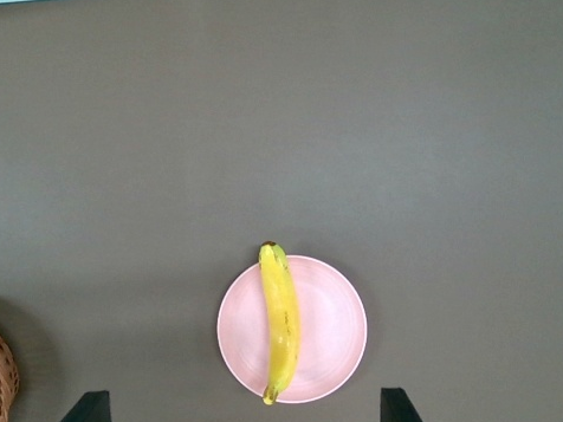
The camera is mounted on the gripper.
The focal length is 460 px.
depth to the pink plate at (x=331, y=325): 0.607 metres.
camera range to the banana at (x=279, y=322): 0.571 metres.
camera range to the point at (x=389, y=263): 0.613 metres.
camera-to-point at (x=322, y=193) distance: 0.617 metres.
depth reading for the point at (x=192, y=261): 0.623 metres.
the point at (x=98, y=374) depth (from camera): 0.626 metres.
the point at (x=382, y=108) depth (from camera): 0.615 metres.
